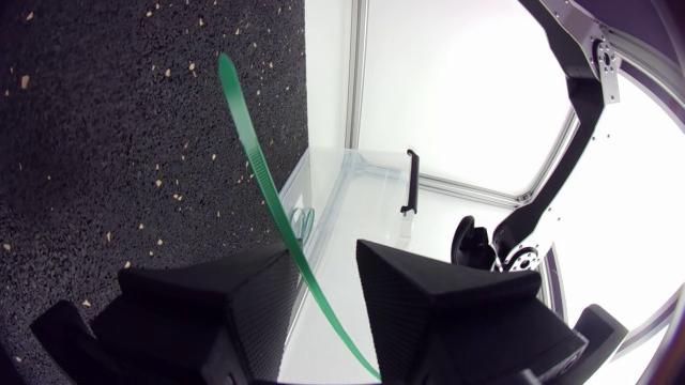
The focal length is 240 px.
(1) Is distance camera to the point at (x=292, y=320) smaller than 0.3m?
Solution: No.
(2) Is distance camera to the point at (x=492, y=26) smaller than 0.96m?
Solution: Yes.
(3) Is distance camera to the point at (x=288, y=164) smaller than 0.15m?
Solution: No.
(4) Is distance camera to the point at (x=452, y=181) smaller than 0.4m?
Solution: No.
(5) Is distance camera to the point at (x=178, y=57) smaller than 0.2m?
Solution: Yes.
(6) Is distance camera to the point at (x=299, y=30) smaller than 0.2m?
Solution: No.
